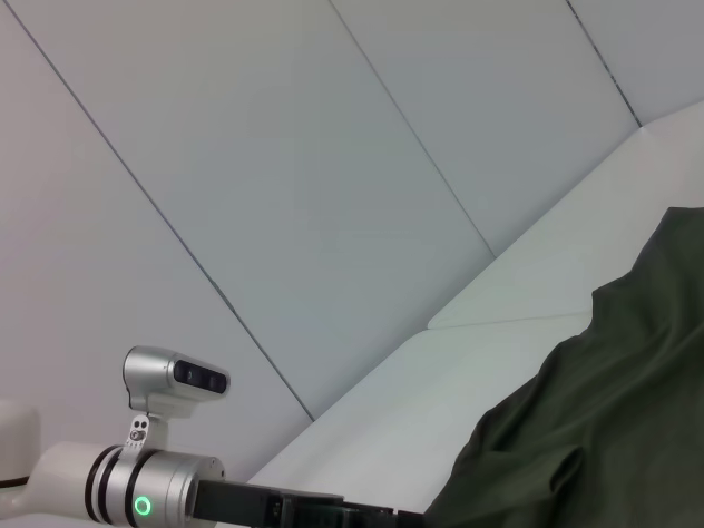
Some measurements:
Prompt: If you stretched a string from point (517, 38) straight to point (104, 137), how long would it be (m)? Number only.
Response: 0.680

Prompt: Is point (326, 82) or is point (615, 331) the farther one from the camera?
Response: point (326, 82)

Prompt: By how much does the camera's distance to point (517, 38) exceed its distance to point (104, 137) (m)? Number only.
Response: 0.256

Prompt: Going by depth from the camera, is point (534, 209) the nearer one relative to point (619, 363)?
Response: No.

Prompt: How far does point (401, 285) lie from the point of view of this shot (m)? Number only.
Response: 1.020

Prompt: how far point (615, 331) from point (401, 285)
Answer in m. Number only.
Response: 0.460

